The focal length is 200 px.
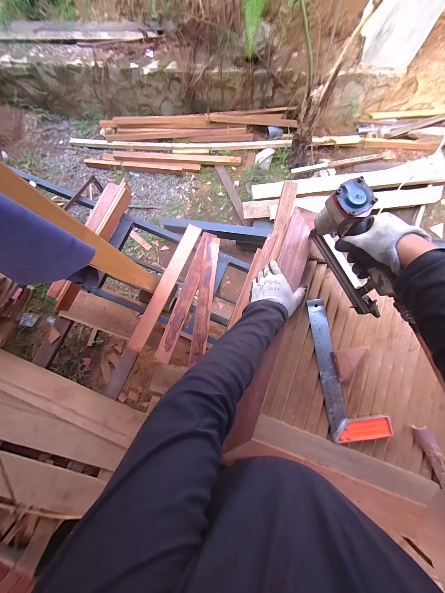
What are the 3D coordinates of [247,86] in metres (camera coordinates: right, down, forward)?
(0.227, -1.932, 1.872)

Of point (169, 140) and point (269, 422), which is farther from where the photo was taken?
point (169, 140)

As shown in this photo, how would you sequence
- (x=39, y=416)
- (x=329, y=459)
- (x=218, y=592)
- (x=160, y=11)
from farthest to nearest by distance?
(x=160, y=11) → (x=39, y=416) → (x=329, y=459) → (x=218, y=592)

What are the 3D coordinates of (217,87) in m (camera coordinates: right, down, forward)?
(-0.049, -1.940, 1.894)

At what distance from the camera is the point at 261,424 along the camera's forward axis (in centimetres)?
42.9

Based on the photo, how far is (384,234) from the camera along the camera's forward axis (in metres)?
0.292

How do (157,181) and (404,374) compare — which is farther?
(157,181)

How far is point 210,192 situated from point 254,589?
2445 mm

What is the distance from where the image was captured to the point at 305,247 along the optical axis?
483mm

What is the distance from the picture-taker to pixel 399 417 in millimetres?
448

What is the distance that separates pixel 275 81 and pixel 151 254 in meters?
1.938

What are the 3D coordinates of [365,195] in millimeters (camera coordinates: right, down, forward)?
(220, -156, 314)

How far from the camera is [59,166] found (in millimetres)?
2064

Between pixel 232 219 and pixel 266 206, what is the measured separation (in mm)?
404

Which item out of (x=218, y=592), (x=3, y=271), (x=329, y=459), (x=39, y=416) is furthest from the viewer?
(x=39, y=416)

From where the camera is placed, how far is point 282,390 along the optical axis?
17.94 inches

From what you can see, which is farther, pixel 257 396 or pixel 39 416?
pixel 39 416

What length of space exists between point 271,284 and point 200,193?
2.095 m

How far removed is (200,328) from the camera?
88.0 centimetres

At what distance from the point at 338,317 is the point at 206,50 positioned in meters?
2.585

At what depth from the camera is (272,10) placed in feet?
5.523

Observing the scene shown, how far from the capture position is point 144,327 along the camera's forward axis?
871 millimetres

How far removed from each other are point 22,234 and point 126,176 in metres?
2.345
